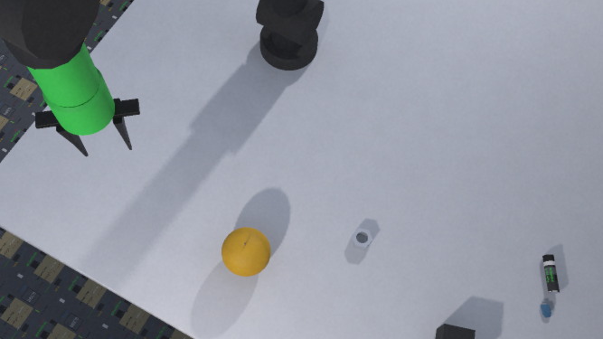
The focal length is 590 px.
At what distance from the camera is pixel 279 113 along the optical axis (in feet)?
3.727

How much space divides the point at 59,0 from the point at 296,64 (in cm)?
72.3

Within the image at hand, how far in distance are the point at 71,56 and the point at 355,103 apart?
0.694 m

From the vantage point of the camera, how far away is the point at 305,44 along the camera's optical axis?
1.162m

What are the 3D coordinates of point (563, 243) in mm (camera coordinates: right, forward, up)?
(462, 1051, -131)

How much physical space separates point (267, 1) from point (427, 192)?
0.447m

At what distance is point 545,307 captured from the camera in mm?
995

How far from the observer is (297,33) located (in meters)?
1.070

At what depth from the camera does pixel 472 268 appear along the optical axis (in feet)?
3.363

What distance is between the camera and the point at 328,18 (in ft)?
4.051

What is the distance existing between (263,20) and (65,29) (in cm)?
63.8

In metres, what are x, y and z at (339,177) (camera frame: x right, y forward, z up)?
(0.069, 1.085, -0.015)

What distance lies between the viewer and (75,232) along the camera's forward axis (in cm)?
101.9

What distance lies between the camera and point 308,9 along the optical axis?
1054mm

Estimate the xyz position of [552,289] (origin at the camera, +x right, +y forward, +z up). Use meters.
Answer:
(0.422, 0.998, -0.202)

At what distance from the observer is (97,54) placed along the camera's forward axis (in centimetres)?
117.4

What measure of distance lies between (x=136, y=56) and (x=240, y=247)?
1.566 feet
